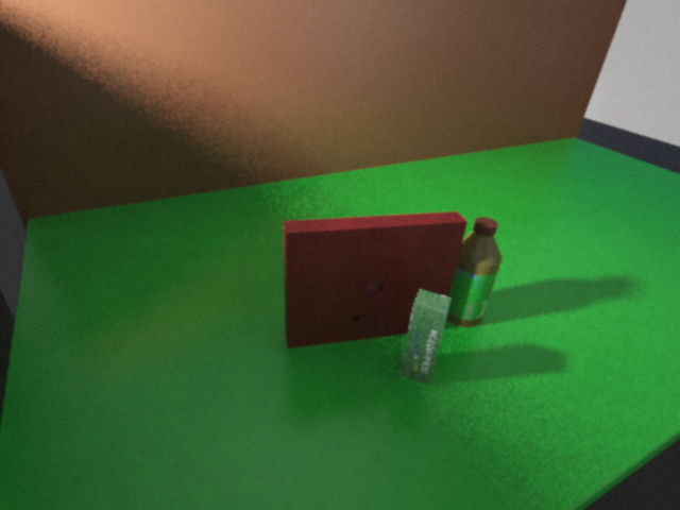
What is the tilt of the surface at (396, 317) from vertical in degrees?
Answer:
about 0 degrees
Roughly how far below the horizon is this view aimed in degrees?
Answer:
about 33 degrees
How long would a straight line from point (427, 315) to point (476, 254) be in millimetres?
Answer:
about 137 millimetres
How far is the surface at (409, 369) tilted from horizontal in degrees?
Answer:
about 90 degrees
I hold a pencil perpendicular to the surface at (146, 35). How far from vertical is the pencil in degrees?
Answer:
about 90 degrees
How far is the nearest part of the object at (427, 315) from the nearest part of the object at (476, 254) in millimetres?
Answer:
about 96 millimetres
